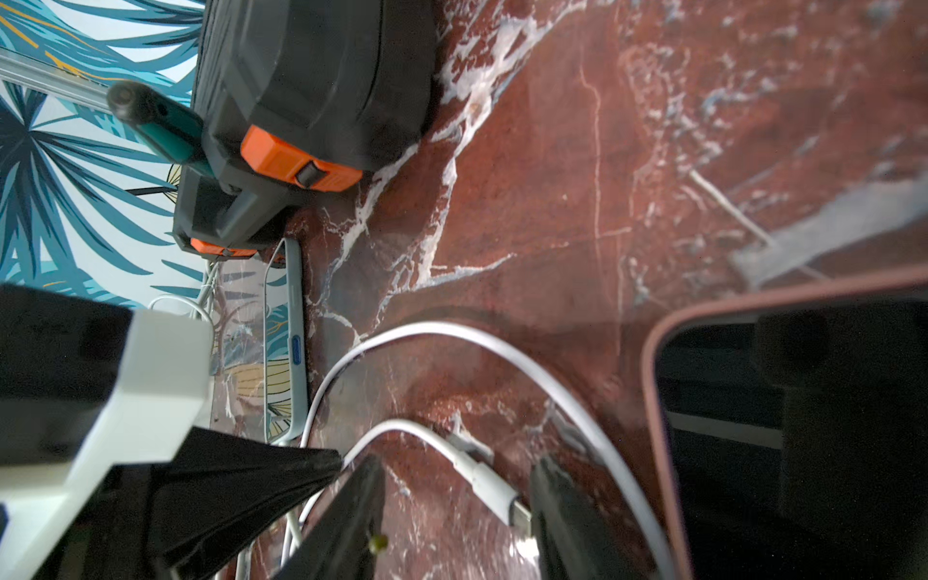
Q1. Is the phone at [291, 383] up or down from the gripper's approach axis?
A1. down

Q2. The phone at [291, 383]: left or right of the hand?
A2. left

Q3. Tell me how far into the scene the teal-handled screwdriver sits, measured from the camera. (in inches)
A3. 6.6

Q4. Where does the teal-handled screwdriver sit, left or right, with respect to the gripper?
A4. left

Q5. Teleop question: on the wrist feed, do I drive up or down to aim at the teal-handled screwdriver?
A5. up

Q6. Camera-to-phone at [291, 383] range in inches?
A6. 9.0

